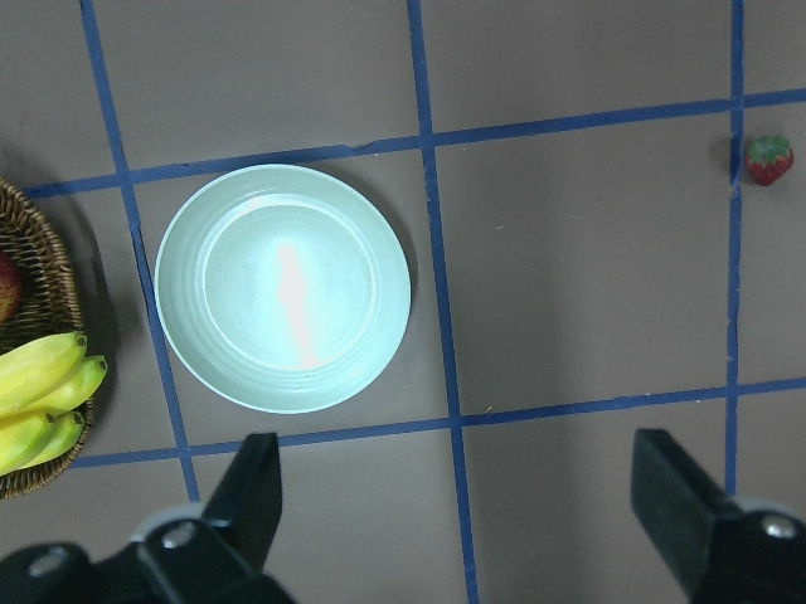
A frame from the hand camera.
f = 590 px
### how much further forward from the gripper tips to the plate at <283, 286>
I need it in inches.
12.4

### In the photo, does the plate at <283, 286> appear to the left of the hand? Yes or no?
yes

